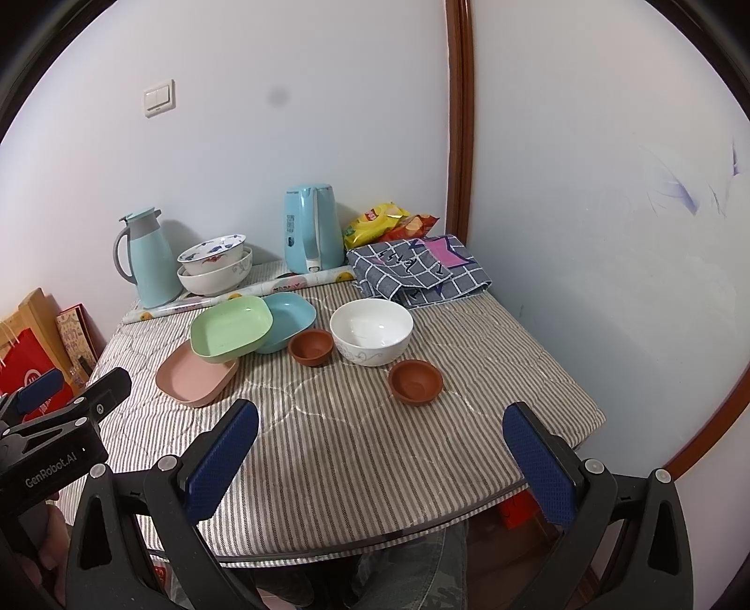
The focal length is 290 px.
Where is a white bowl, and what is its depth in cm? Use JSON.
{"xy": [371, 331], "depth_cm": 46.8}
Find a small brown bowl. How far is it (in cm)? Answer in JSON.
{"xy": [415, 382], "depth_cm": 39.8}
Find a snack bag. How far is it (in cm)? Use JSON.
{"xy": [384, 217], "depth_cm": 69.5}
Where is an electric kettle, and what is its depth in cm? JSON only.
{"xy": [313, 242], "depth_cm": 56.8}
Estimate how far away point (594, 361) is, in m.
0.46
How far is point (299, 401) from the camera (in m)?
0.38
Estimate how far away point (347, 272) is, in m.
0.63
